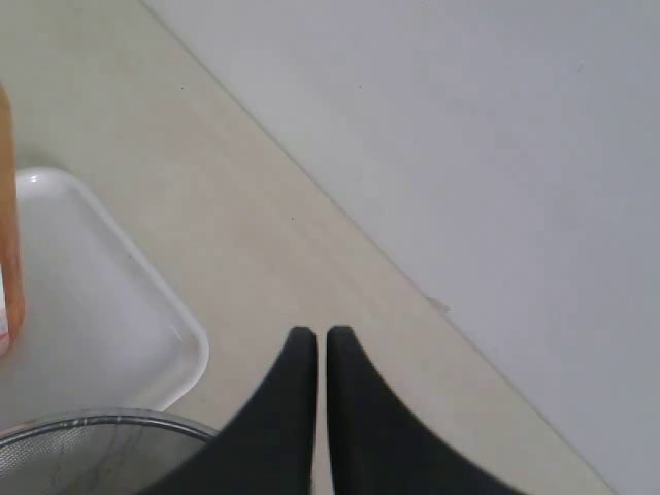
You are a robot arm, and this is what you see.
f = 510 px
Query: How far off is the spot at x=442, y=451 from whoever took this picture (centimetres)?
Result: 7.0 centimetres from the camera.
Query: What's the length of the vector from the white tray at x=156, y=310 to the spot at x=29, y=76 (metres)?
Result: Straight line: 0.232 metres.
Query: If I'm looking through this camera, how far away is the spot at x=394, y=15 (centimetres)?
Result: Close to 36.6 centimetres.
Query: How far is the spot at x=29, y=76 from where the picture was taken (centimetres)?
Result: Roughly 42.2 centimetres.
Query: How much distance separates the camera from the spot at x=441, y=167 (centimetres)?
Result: About 39.6 centimetres from the camera.
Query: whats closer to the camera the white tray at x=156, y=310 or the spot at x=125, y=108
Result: The white tray at x=156, y=310.
